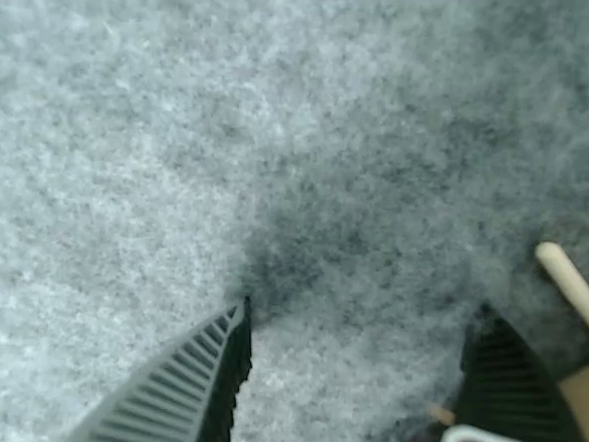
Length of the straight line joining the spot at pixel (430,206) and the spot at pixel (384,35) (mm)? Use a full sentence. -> The actual distance between the spot at pixel (430,206) and the spot at pixel (384,35) is close to 39 mm.
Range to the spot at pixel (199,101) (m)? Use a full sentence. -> The distance between the lens and the spot at pixel (199,101) is 0.099 m.
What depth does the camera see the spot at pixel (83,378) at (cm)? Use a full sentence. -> In this image, the depth of the spot at pixel (83,378) is roughly 12.4 cm.
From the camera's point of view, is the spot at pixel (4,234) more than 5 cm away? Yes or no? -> Yes
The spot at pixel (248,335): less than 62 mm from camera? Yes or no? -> No
